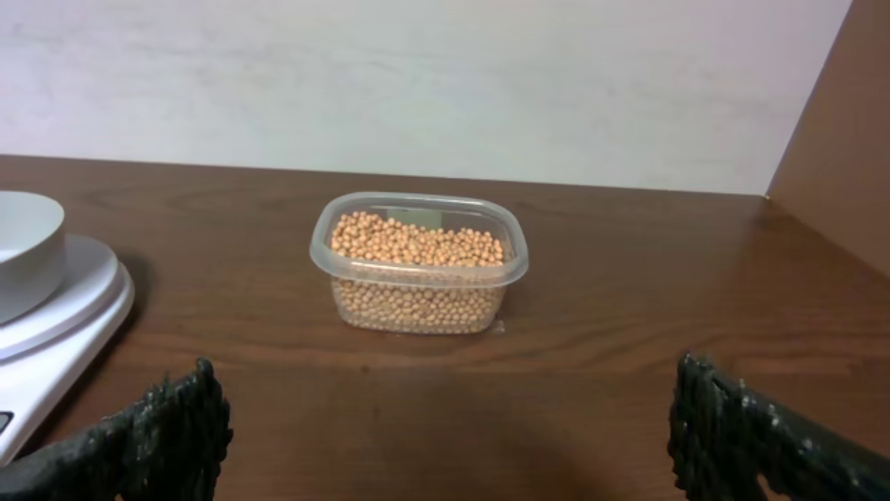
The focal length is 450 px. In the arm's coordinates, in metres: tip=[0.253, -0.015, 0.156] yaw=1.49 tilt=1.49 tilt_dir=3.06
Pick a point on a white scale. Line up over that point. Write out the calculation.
White scale: at (70, 327)
Where the gripper would land: below the image
Offset right in the image ≈ -0.227 m
Offset up in the image ≈ 0.152 m
Image right, in the arm's axes = (cos(yaw), sin(yaw)) = (cos(1.49), sin(1.49)) = (0.081, 0.997)
Image up, in the arm's axes = (-sin(yaw), cos(yaw)) = (-0.997, 0.081)
Move = offset right × image right + offset up × image up = -0.227 × (0.081, 0.997) + 0.152 × (-0.997, 0.081) = (-0.170, -0.214) m
New position = tip + move = (0.253, -0.015) + (-0.170, -0.214) = (0.083, -0.229) m
Distance to move = √((-0.170)² + (-0.214)²) = 0.273 m
Lined up to begin with (within 0.02 m)? 0.273 ≥ 0.02, so no
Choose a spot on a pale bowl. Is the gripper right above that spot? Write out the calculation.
Pale bowl: at (25, 251)
Where the gripper would land: below the image
Offset right in the image ≈ -0.237 m
Offset up in the image ≈ 0.156 m
Image right, in the arm's axes = (cos(yaw), sin(yaw)) = (cos(1.49), sin(1.49)) = (0.081, 0.997)
Image up, in the arm's axes = (-sin(yaw), cos(yaw)) = (-0.997, 0.081)
Move = offset right × image right + offset up × image up = -0.237 × (0.081, 0.997) + 0.156 × (-0.997, 0.081) = (-0.175, -0.224) m
New position = tip + move = (0.253, -0.015) + (-0.175, -0.224) = (0.078, -0.239) m
Distance to move = √((-0.175)² + (-0.224)²) = 0.284 m
Lined up (within 0.02 m)? 0.284 ≥ 0.02, so no
